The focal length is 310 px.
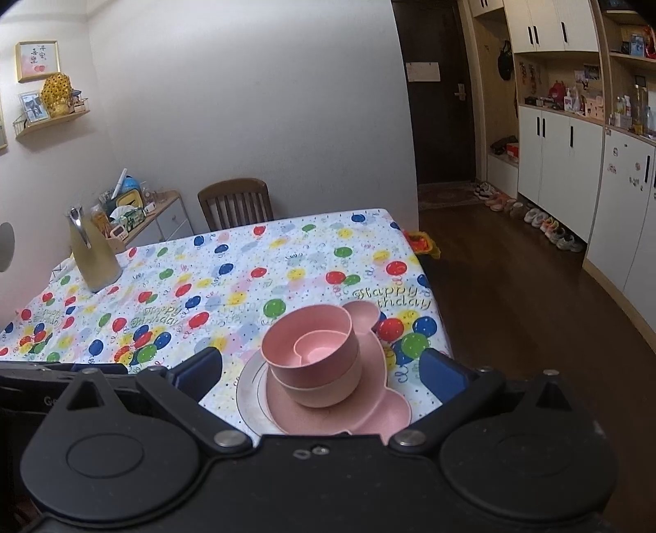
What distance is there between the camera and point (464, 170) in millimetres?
2933

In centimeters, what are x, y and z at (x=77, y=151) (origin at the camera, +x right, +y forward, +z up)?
(-119.6, 103.9, 62.8)

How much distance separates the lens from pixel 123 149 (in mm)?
1353

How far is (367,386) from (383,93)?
138.3 centimetres

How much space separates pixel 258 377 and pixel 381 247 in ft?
1.372

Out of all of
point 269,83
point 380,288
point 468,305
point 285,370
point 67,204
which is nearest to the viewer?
point 285,370

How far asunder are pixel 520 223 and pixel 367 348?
2427 millimetres

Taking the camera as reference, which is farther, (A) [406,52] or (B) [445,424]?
(A) [406,52]

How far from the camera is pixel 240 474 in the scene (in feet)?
0.151

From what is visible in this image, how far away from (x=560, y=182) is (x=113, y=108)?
114.51 inches

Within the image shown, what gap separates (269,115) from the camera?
4.336 ft

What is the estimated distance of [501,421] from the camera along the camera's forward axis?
0.186ft

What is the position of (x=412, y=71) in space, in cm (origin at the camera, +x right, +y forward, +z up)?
(89.2, 239.4, 202.9)

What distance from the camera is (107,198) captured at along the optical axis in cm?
125.8

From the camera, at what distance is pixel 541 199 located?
1907 mm

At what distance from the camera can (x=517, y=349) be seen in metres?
1.198

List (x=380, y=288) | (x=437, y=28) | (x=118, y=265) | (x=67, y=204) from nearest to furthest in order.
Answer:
(x=380, y=288) < (x=118, y=265) < (x=67, y=204) < (x=437, y=28)

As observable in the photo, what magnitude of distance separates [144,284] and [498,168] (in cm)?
302.0

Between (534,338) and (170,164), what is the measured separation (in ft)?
6.859

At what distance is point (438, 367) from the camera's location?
0.360ft

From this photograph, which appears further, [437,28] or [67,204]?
[437,28]

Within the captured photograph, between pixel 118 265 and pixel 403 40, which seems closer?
pixel 118 265

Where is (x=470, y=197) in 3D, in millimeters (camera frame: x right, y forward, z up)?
(1440, 2636, 796)
